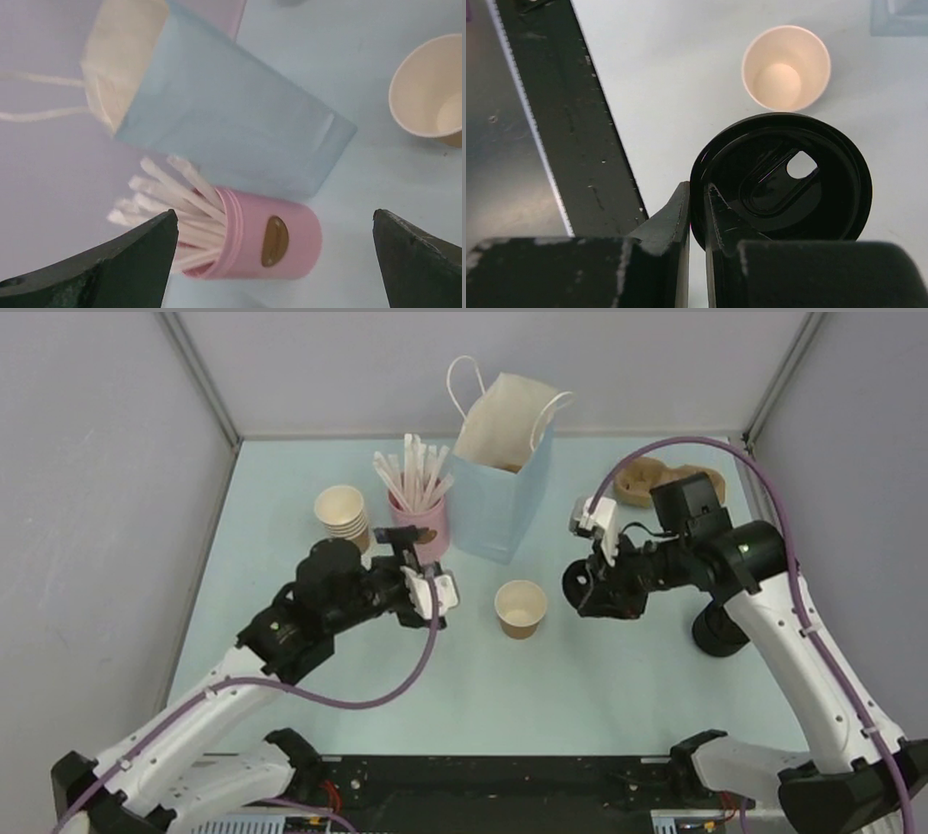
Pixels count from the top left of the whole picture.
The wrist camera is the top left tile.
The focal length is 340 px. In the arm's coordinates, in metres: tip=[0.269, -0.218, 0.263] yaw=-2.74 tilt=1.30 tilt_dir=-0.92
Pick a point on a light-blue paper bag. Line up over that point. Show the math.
Light-blue paper bag: pixel (232, 117)
Spot straight below the gripper: (451, 258)
Offset right in the image: about -0.118 m
Offset up in the image: about 0.126 m
Image right, in the arm's axes = (cos(yaw), sin(yaw)) = (cos(-2.74), sin(-2.74)) = (-0.920, -0.391)
Image up, in the arm's axes = (-sin(yaw), cos(yaw)) = (0.391, -0.920)
Move = offset right * image right + offset up * image up = -0.118 * (-0.920, -0.391) + 0.126 * (0.391, -0.920) = (0.158, -0.070) m
New position = tip + move = (0.269, -0.218) + (0.158, -0.070) = (0.427, -0.288) m
Distance to move = sqrt(0.158^2 + (-0.070)^2) = 0.173 m
Already lined up (within 0.02 m)? 0.173 >= 0.02, so no
